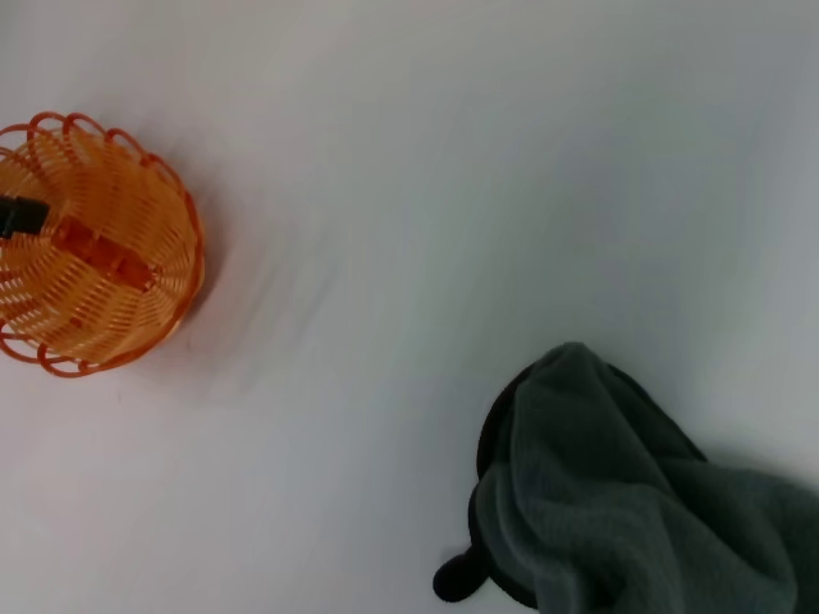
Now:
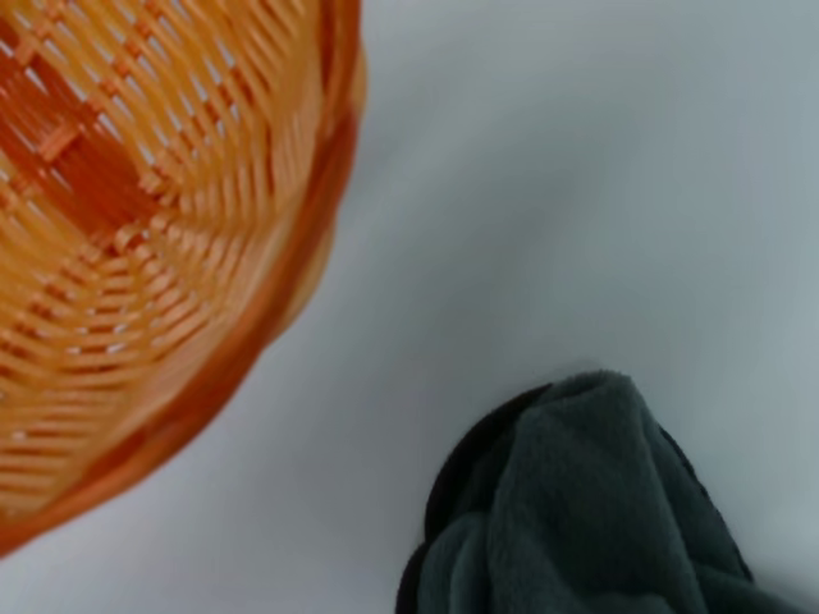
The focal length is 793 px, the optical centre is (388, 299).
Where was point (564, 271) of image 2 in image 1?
[520, 269]
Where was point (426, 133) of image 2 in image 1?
[396, 200]
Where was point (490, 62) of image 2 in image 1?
[426, 136]
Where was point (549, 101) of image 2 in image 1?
[476, 151]
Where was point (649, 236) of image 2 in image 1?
[575, 225]
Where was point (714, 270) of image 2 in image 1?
[630, 236]
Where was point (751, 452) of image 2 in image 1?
[694, 362]
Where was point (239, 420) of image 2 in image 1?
[326, 434]
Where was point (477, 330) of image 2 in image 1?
[470, 328]
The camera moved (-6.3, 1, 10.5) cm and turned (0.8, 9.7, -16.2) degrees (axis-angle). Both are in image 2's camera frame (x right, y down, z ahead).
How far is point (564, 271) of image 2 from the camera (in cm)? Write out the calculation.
In image 1: (520, 269)
Lens distortion: small
Without the rotation = (520, 269) rotated by (-0.8, -9.7, 16.2) degrees = (388, 299)
Parallax in x = 388 − 564 = -176 px
Pixels from centre = 388 − 388 = 0 px
Depth = (focal length × move right − pixels from centre × move ahead) ÷ parallax = (793 × (-6.3) − 0 × 10.5) ÷ (-176) = (-4995.9 − 0) ÷ (-176) = -4995.9 ÷ (-176) = 28.4 cm
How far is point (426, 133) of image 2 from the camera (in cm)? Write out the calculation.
In image 1: (396, 200)
Lens distortion: small
Without the rotation = (396, 200) rotated by (-0.8, -9.7, 16.2) degrees = (289, 197)
Parallax in x = 289 − 426 = -137 px
Pixels from centre = 289 − 388 = -99 px
Depth = (focal length × move right − pixels from centre × move ahead) ÷ parallax = (793 × (-6.3) − (-99) × 10.5) ÷ (-137) = (-4995.9 − (-1039.5)) ÷ (-137) = -3956.4 ÷ (-137) = 28.9 cm
